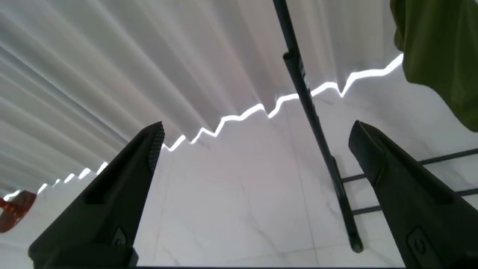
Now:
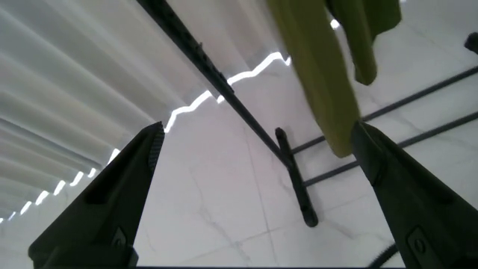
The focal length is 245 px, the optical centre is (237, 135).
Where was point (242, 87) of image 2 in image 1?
[293, 108]
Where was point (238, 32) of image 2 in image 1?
[303, 59]
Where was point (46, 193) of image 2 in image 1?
[88, 171]
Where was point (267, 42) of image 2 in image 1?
[325, 71]
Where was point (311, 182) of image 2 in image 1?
[359, 212]
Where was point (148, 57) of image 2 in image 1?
[216, 68]
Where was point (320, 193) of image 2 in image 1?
[366, 223]
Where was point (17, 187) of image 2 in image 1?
[66, 162]
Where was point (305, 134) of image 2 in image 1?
[355, 167]
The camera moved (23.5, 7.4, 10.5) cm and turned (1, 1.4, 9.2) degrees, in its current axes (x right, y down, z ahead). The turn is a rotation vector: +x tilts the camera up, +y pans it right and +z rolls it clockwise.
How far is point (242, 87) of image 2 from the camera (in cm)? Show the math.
Same point in image 1: (293, 108)
Lens distortion: small
With the camera's turn undone = (293, 108) rotated by (-1, -1.4, -9.2) degrees = (282, 104)
Parallax in x = 282 − 242 = 40 px
Pixels from centre = 282 − 237 = 45 px
Depth = (focal length × move right − pixels from centre × move ahead) ÷ parallax = (245 × 23.5 − 45 × 10.5) ÷ 40 = (5757.5 − 472.5) ÷ 40 = 5285 ÷ 40 = 132.1 cm
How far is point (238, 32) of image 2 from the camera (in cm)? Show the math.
Same point in image 1: (303, 59)
Lens distortion: small
With the camera's turn undone = (303, 59) rotated by (-1, -1.4, -9.2) degrees = (284, 55)
Parallax in x = 284 − 238 = 46 px
Pixels from centre = 284 − 237 = 47 px
Depth = (focal length × move right − pixels from centre × move ahead) ÷ parallax = (245 × 23.5 − 47 × 10.5) ÷ 46 = (5757.5 − 493.5) ÷ 46 = 5264 ÷ 46 = 114.4 cm
